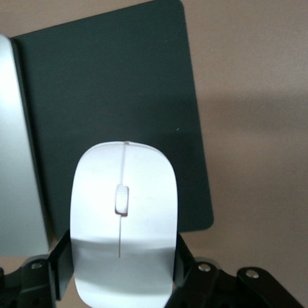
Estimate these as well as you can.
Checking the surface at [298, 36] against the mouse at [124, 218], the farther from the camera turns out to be the surface at [298, 36].
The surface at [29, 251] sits twenty-four centimetres from the camera.
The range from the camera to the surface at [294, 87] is twenty-two centimetres.
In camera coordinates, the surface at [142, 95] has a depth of twenty-two centimetres.
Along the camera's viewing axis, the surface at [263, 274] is eleven centimetres out.
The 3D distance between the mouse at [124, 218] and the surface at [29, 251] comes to eighteen centimetres.
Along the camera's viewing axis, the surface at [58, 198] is twenty-four centimetres out.
